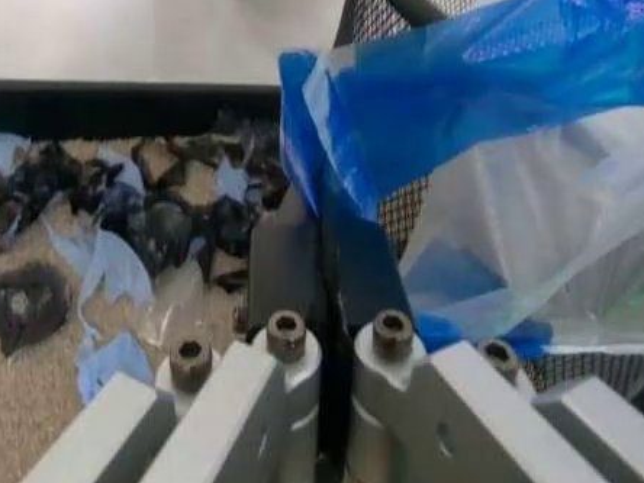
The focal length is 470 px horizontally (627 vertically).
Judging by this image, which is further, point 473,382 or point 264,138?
point 264,138

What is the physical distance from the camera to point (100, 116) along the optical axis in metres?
0.44

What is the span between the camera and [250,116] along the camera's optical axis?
0.55 metres

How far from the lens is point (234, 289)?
41.3 cm

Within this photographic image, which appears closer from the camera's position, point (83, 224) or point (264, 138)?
point (83, 224)

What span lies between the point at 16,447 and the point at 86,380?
5.2cm

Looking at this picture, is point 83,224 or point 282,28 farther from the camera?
point 282,28

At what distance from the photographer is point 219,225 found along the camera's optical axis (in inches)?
17.09

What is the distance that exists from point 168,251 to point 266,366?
33.9 cm

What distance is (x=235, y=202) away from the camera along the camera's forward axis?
46.5cm

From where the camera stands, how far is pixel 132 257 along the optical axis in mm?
359

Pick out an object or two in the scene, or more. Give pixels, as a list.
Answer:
- blue strip (489, 76)

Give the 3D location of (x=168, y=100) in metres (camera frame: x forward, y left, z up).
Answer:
(0.471, 0.159, 0.110)

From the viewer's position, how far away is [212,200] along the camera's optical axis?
0.46m

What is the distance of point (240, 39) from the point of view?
48.7cm

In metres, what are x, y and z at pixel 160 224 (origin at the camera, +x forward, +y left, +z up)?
(0.399, 0.141, 0.011)

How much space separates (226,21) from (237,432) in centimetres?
45.3

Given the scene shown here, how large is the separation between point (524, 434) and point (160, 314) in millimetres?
339
